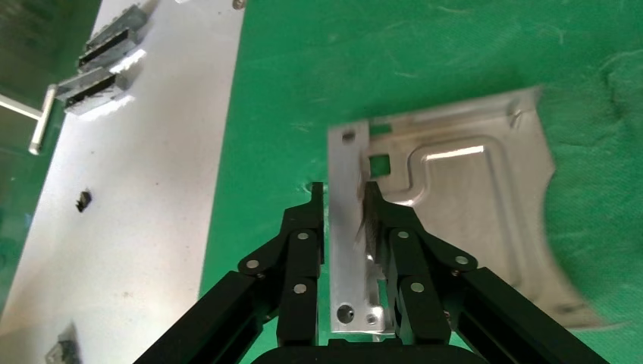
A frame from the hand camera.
pixel (381, 55) z-depth (centimeters):
22.7
depth reading for pixel (158, 262) (centimeters):
40.2
camera-to-pixel (517, 53) distance (centimeters):
19.2
pixel (517, 53) to pixel (33, 252) straight line (centimeters):
68.5
pixel (347, 93)/pixel (183, 23) farther from lens:
pixel (183, 23)
